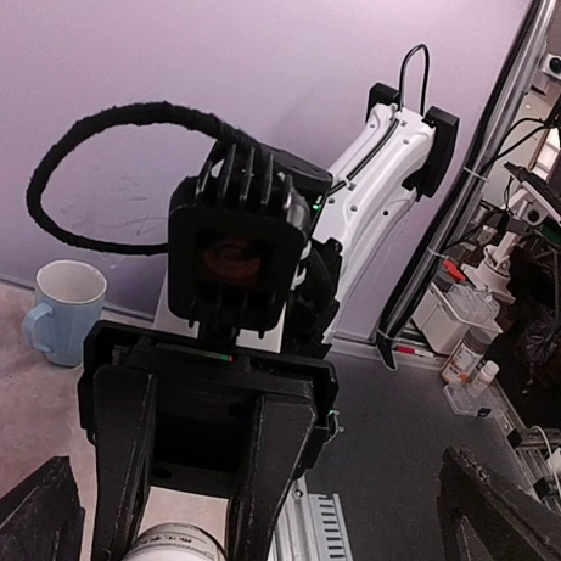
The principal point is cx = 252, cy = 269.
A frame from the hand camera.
1. Describe the bottle's position with the gripper's fingertips as the reference point: three values x, y, z in mm, camera axes x right, y down, z forward.
(-22, 19, -1)
2. Using a camera-centered coordinate system with x right, y down, z forward, where is the pale blue mug, in mm?
(-198, 45, 425)
